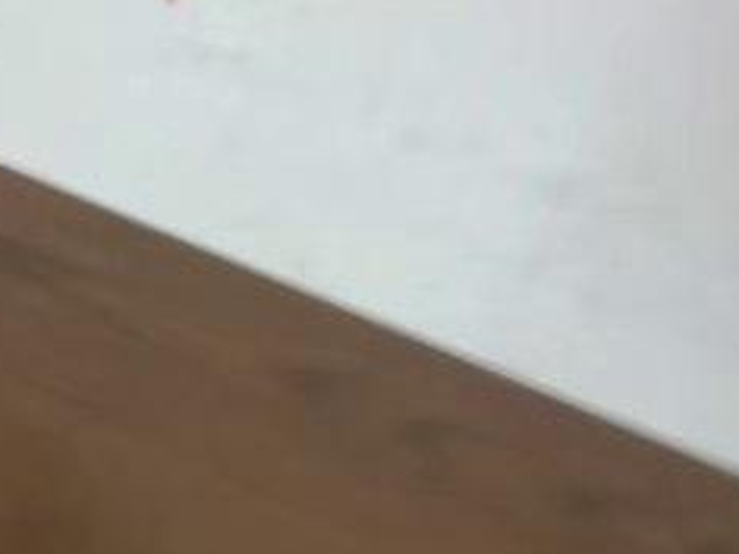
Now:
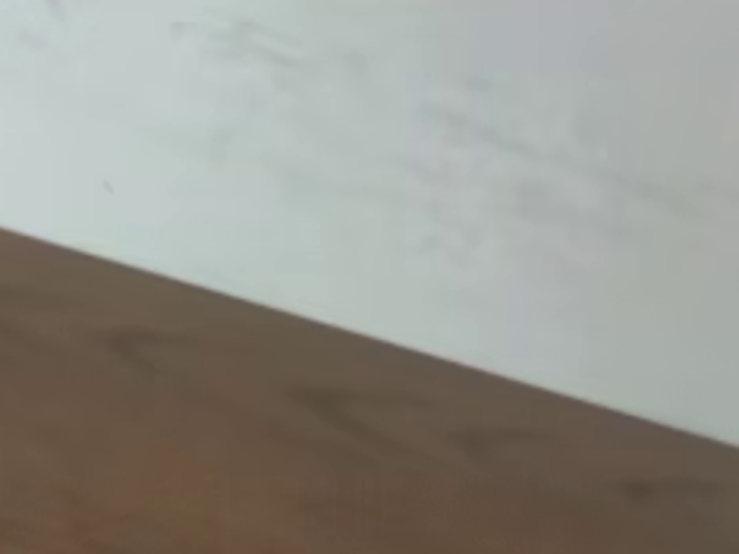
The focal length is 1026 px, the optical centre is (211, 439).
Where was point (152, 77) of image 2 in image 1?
[487, 215]
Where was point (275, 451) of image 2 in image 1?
[527, 553]
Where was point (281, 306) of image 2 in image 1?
[569, 402]
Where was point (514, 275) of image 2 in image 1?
out of view
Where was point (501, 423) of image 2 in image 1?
out of view
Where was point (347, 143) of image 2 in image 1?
[650, 286]
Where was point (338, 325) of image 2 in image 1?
[618, 424]
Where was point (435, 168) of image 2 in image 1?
[729, 316]
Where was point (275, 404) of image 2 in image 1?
[539, 505]
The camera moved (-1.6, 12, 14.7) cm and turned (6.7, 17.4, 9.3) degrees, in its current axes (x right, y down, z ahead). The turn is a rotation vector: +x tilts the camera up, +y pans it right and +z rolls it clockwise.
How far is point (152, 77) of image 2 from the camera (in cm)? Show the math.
In image 1: (487, 215)
Lens distortion: small
Without the rotation = (487, 215) rotated by (-6.7, -17.4, -9.3) degrees = (140, 328)
Shift in y = 328 - 77 = 251 px
Pixels from centre = 328 - 439 = -111 px
Depth = (focal length * move down - pixels from centre * move ahead) / shift = (1026 * 12 - (-111) * 14.7) / 251 = (12312 - (-1631.7)) / 251 = 13943.7 / 251 = 55.6 cm
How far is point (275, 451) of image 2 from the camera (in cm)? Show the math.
In image 1: (527, 553)
Lens distortion: small
Without the rotation = (527, 553) rotated by (-6.7, -17.4, -9.3) degrees = (233, 642)
Shift in y = 642 - 451 = 191 px
Pixels from centre = 642 - 439 = 203 px
Depth = (focal length * move down - pixels from centre * move ahead) / shift = (1026 * 12 - 203 * 14.7) / 191 = (12312 - 2984.1) / 191 = 9327.9 / 191 = 48.8 cm
